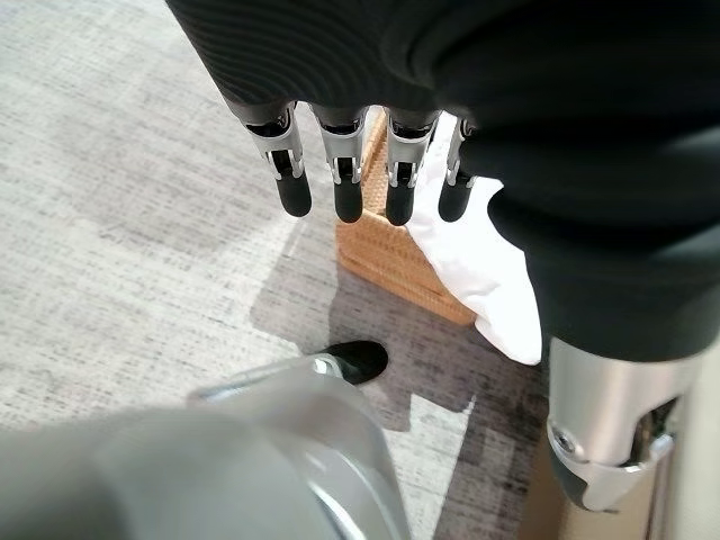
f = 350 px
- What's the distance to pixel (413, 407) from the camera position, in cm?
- 56.8 centimetres.
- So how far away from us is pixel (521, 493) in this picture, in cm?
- 56.8 centimetres.
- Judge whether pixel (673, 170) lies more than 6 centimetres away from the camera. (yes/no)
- No.
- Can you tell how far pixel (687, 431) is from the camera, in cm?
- 37.4 centimetres.
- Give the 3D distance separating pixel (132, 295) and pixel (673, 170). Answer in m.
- 0.634 metres.
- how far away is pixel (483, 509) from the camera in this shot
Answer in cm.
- 54.7 centimetres.
